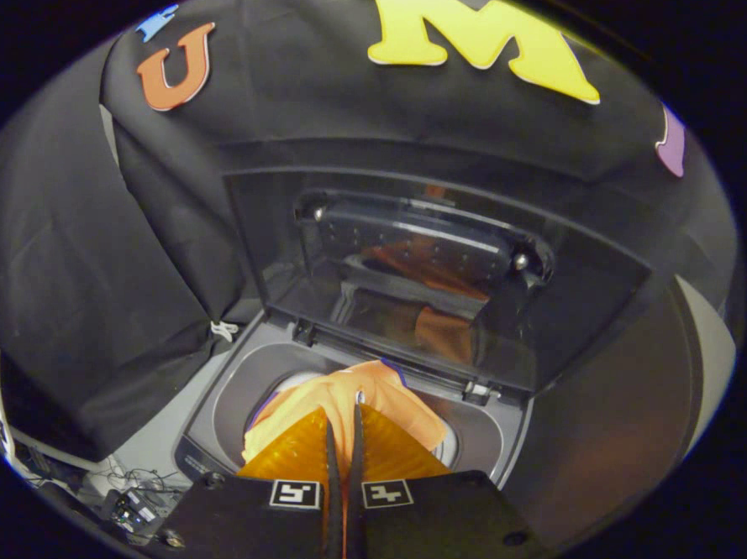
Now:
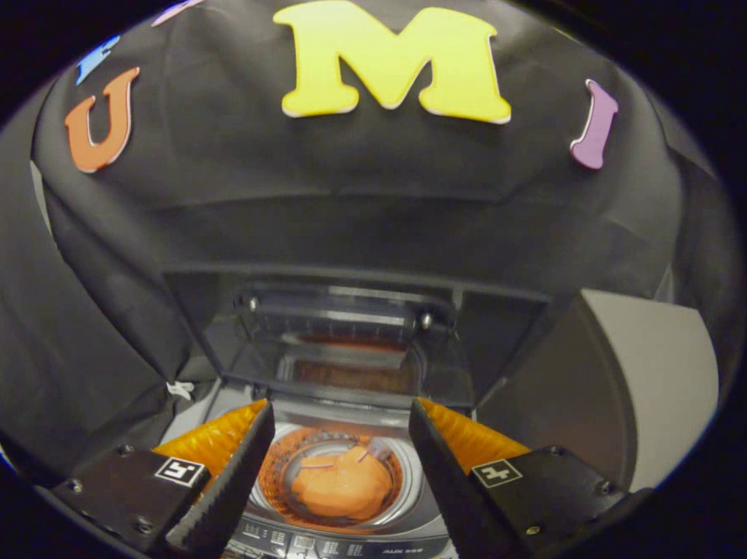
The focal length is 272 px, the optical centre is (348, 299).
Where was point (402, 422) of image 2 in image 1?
[451, 395]
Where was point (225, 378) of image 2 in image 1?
[269, 311]
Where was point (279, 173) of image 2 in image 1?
[364, 115]
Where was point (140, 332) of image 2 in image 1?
[194, 269]
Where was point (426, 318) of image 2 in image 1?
[521, 257]
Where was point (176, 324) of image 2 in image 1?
[233, 265]
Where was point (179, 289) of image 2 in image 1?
[237, 197]
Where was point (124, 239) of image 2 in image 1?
[192, 174]
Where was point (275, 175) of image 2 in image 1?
[360, 117]
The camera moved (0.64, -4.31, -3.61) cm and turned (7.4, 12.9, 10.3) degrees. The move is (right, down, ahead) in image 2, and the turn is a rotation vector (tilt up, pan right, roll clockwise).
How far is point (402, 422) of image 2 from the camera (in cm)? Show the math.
In image 1: (451, 395)
Lens distortion: too large to triangulate
Depth by eye ~ 30.6 cm
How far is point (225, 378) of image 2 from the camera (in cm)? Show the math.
In image 1: (269, 311)
Lens distortion: too large to triangulate
Depth by eye ~ 34.3 cm
